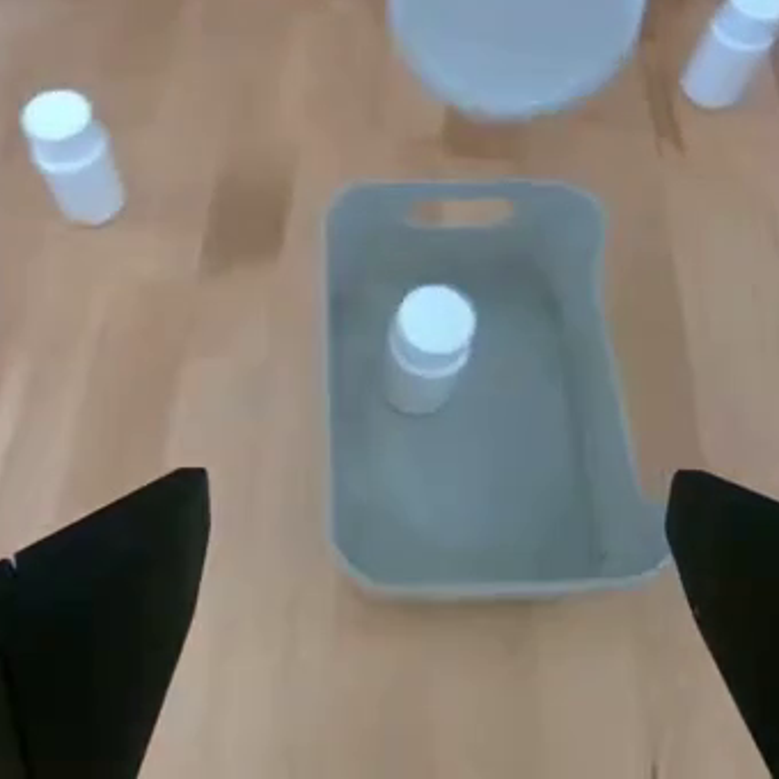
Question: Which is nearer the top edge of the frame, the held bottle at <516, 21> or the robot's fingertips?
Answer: The held bottle at <516, 21> is nearer the top of the frame than the robot's fingertips.

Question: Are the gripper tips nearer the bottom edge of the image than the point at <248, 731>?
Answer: No.

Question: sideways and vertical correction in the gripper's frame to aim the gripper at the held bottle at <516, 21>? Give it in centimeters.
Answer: It's 1.7 centimeters right and 6.9 centimeters up in the gripper's frame.

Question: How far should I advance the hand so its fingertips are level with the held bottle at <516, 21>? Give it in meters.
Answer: Approx. 0.043 meters.

